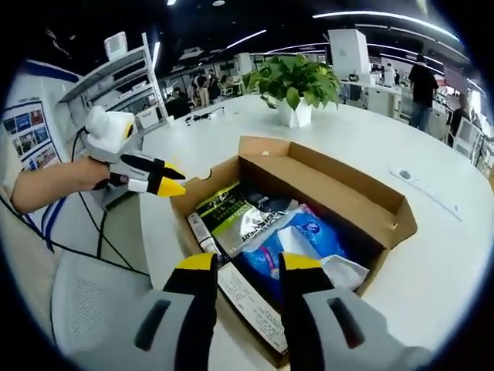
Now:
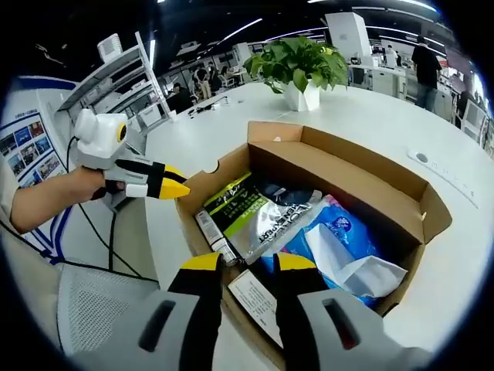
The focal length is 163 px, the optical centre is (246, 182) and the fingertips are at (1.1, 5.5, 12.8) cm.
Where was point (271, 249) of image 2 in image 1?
[251, 246]
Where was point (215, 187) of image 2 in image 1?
[207, 192]
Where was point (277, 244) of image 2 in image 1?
[256, 242]
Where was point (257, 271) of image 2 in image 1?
[238, 264]
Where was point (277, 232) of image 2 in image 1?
[257, 233]
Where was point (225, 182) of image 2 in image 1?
[215, 188]
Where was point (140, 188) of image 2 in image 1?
[141, 183]
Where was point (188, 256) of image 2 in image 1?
[179, 252]
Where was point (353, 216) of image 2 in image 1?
[324, 223]
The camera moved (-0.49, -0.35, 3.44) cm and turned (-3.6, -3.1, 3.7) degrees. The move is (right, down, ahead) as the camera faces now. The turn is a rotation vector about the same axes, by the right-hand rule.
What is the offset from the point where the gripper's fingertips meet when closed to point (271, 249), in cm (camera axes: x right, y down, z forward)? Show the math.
Match in image 1: (251, 246)
Lens distortion: small
With the camera's turn undone = (251, 246) rotated by (3.6, 3.1, -3.7) degrees = (263, 234)
Parallax in y = 234 - 249 = -15 px
Pixels from centre = 234 - 182 = 52 px
Depth = (focal length * move down - pixels from centre * move ahead) / parallax = (163 * (-0.35) - 52 * 3.44) / (-15) = (-57.05 - 178.88) / (-15) = -235.93 / (-15) = 15.7 cm
Right of the camera: about 2.5 cm
Down from the camera: about 6.9 cm
From the fingertips = (right, down, depth) - fingertips = (2.5, 6.9, 15.7) - (1.1, 5.5, 12.8) = (1.4, 1.4, 2.9) cm
Would the fingertips close on that exact spot? no
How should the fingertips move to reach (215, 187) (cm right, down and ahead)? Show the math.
Match in image 1: (207, 192)
Lens distortion: small
With the camera's turn undone = (207, 192) rotated by (3.6, 3.1, -3.7) degrees = (217, 184)
Parallax in y = 184 - 187 = -3 px, too small to triangulate
Estimated depth: about 27.5 cm
Right of the camera = (x - centre x) * depth / focal length = (215 - 246) * 27.5 / 163 = -5.2 cm
Down from the camera = (y - centre y) * depth / focal length = (187 - 182) * 27.5 / 163 = 0.8 cm
From the fingertips = (right, down, depth) - fingertips = (-5.2, 0.8, 27.5) - (1.1, 5.5, 12.8) = (-6.3, -4.7, 14.7) cm
Would the fingertips close on that exact spot? no
